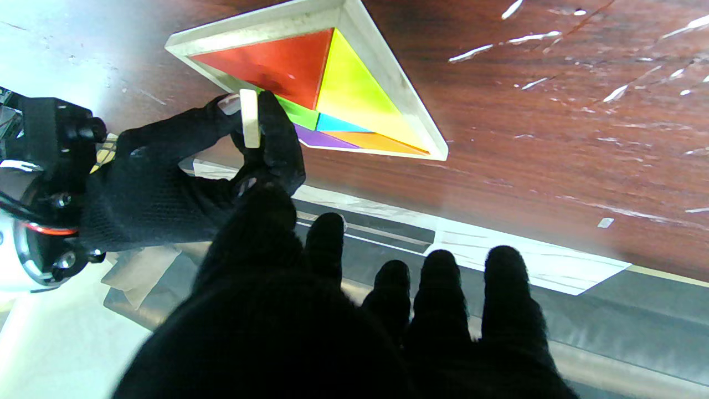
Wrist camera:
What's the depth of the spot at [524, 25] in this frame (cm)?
12 cm
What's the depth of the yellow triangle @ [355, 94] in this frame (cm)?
19 cm
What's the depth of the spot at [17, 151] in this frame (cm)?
18 cm
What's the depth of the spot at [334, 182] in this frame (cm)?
48 cm
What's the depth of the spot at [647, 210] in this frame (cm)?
25 cm
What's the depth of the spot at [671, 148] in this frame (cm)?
17 cm
